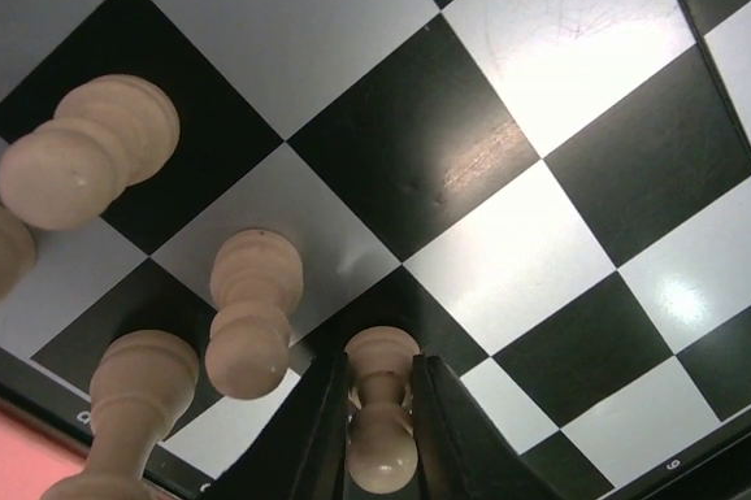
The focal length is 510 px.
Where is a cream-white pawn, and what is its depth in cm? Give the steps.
Location: (112, 134)
Endpoints: (55, 116), (123, 191)
Span in pixels = √((123 − 55)² + (191 − 116)²) = 101 px
Real span ≈ 1.1 cm
Depth = focal length × real span ÷ span in pixels = 510 × 1.1 ÷ 101 = 5.6 cm
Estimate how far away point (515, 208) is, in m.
0.093
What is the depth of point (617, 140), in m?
0.091
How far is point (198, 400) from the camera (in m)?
0.102
